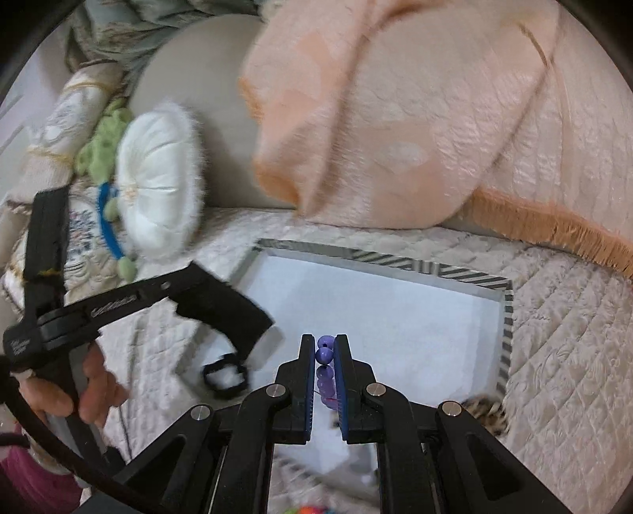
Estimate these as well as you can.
Operator: Estimate the distance from the camera to the spot at (x=299, y=439). Answer in a sentence.
Robot: The distance from the camera to the spot at (x=299, y=439) is 6.4 centimetres.
Operator: Estimate the distance from the camera to the spot at (x=317, y=71). Answer in a sentence.
Robot: The distance from the camera to the spot at (x=317, y=71) is 21.3 centimetres.
Operator: Estimate the distance from the camera to the spot at (x=221, y=418). Answer in a sentence.
Robot: The distance from the camera to the spot at (x=221, y=418) is 6.4 centimetres.
Operator: Estimate the distance from the camera to the spot at (x=197, y=134). Answer in a sentence.
Robot: The distance from the camera to the spot at (x=197, y=134) is 37.6 centimetres.
Operator: Estimate the distance from the camera to the spot at (x=154, y=271). Answer in a sentence.
Robot: The distance from the camera to the spot at (x=154, y=271) is 49.4 centimetres.
Operator: Estimate the distance from the camera to the spot at (x=507, y=199). Answer in a sentence.
Robot: The distance from the camera to the spot at (x=507, y=199) is 19.7 centimetres.
